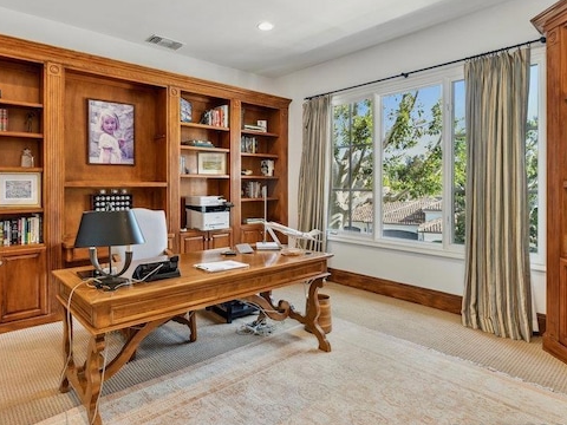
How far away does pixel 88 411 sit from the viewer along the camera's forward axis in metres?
1.79

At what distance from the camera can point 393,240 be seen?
14.2 ft

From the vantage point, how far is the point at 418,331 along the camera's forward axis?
10.9ft

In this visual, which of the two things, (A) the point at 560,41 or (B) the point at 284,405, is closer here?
(B) the point at 284,405

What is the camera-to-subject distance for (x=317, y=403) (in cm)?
217

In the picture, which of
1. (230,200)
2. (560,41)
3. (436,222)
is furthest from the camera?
(230,200)

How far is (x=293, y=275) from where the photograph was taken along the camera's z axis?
8.75 feet

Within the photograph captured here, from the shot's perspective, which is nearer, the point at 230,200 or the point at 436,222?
the point at 436,222

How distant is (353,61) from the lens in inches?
181

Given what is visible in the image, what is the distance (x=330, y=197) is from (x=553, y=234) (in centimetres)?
250

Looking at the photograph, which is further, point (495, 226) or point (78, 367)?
point (495, 226)

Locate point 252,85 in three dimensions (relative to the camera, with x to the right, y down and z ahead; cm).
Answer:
(-46, -184, 531)

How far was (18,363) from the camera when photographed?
249 cm

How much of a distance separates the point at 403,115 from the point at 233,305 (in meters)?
2.75

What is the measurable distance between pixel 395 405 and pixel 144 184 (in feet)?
9.88

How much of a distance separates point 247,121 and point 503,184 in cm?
325

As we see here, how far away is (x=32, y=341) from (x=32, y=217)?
3.49 feet

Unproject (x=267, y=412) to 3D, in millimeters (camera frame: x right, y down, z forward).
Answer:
(-93, 1081, 2064)

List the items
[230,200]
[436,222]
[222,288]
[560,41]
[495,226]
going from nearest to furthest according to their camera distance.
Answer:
[222,288]
[560,41]
[495,226]
[436,222]
[230,200]

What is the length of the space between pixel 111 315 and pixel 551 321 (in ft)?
9.93

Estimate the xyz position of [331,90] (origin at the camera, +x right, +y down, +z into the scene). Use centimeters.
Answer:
(60, -158, 483)

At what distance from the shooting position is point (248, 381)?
237 cm

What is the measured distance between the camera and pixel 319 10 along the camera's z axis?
11.1ft
